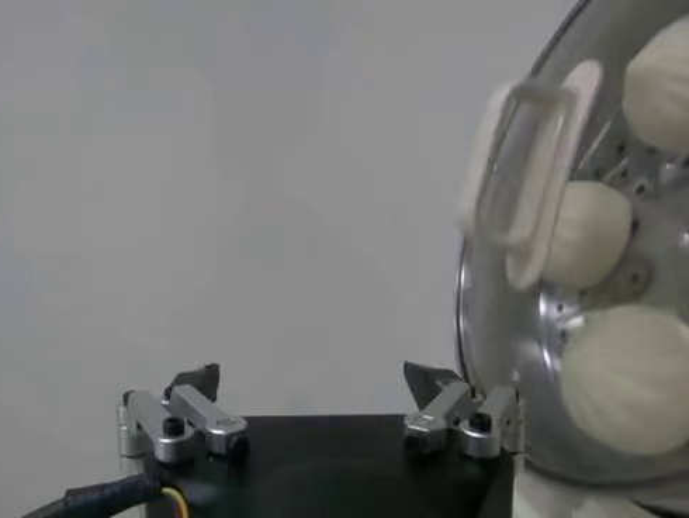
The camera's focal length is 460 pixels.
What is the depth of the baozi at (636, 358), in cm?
24.4
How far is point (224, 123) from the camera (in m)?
0.592
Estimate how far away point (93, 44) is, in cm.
57.9
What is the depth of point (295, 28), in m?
0.574
